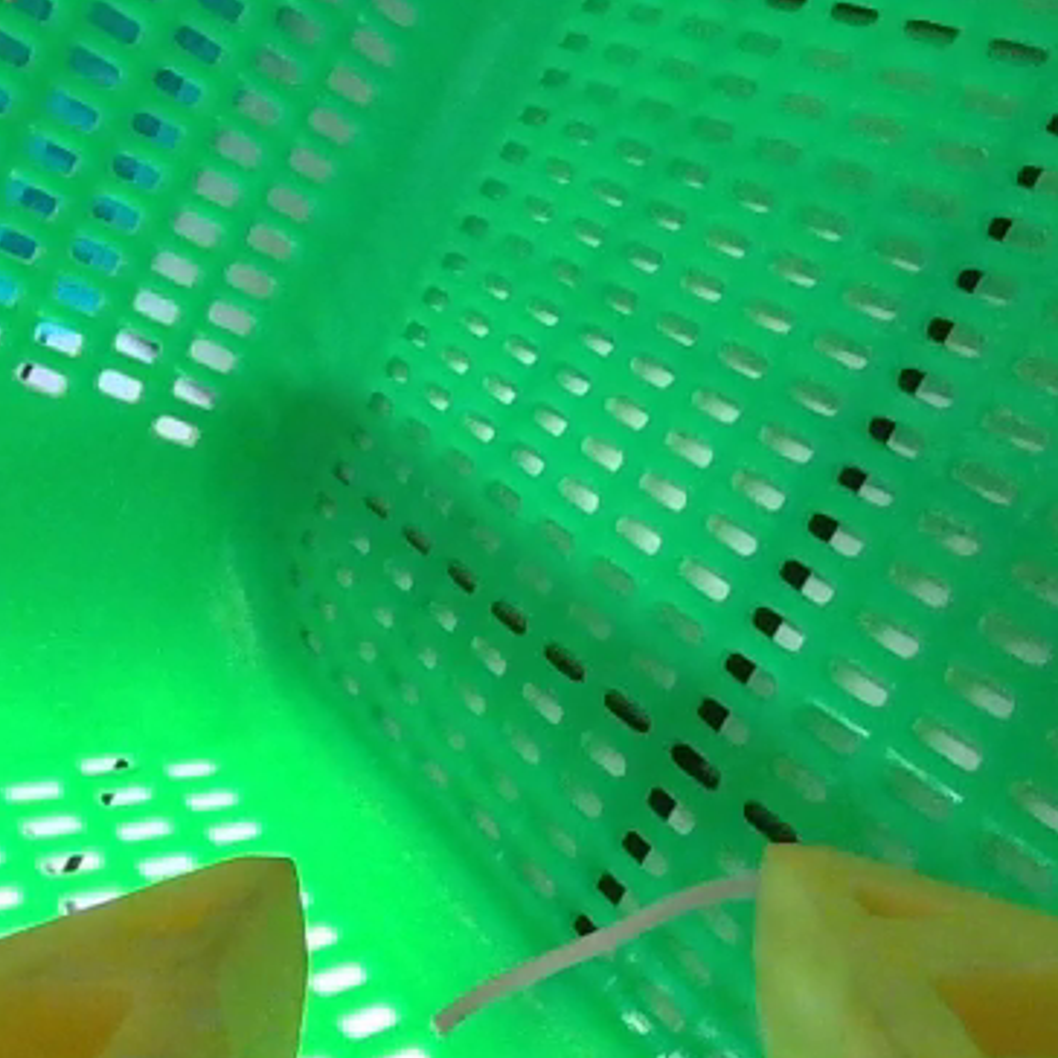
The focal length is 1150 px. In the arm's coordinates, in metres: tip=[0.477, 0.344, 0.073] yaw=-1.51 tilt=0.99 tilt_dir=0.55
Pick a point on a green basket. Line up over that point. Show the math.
Green basket: pixel (510, 350)
Spot straight below the gripper: (787, 911)
Offset right in the image ≈ -0.036 m
Offset up in the image ≈ 0.083 m
Image right, in the arm's axes = (cos(yaw), sin(yaw)) = (cos(-1.51), sin(-1.51)) = (0.061, -0.998)
Image up, in the arm's axes = (-sin(yaw), cos(yaw)) = (0.998, 0.061)
Move = offset right × image right + offset up × image up = -0.036 × (0.061, -0.998) + 0.083 × (0.998, 0.061) = (0.081, 0.041) m
Goal = tip + move = (0.477, 0.344) + (0.081, 0.041) = (0.558, 0.385) m
Distance to move = √(0.081² + 0.041²) = 0.091 m
Lined up already (within 0.02 m)? 0.091 ≥ 0.02, so no
